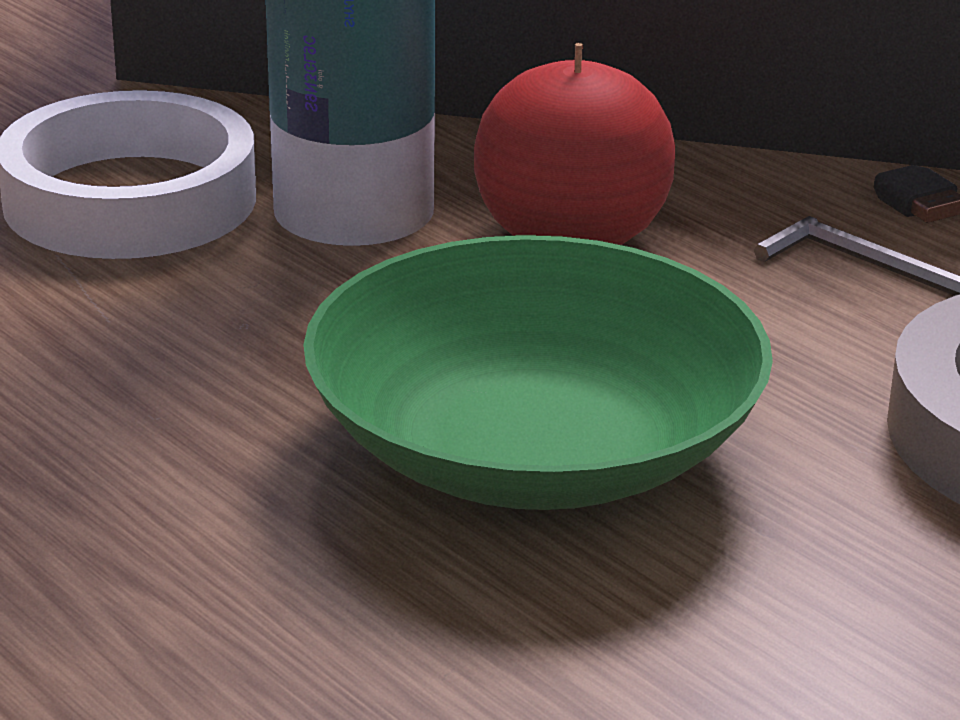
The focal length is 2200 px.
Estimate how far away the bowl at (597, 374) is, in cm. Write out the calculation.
Real size ≈ 13.7 cm
Endpoints: (306, 364), (768, 380)
Size in pixels = √((768 − 306)² + (380 − 364)²) = 462 px
Depth = focal length × real size ÷ size in pixels = 2200 × 13.7 ÷ 462 = 65.2 cm
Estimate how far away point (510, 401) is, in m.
0.699
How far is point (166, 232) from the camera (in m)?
0.787
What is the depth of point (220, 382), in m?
0.715
